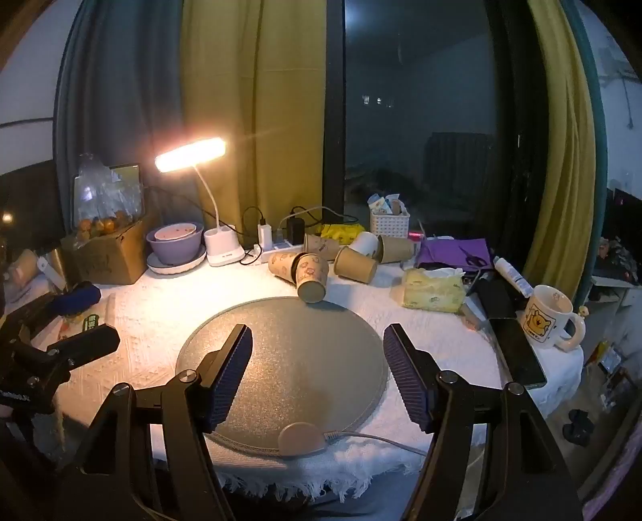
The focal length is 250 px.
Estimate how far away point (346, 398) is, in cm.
27.1
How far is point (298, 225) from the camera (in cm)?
64.0
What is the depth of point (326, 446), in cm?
21.1
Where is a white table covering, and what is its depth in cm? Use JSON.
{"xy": [159, 311], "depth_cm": 41.2}
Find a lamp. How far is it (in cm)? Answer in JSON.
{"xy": [221, 241], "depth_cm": 61.9}
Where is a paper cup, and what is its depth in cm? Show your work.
Pixel: (351, 265)
Edges: (336, 257), (373, 276)
Apparent span = √((373 - 336)² + (276 - 257)²) = 42 px
Physical span ≈ 8.9 cm
Distance = focal length · physical span / apparent span = 250 · 8.9 / 42 = 53.0 cm
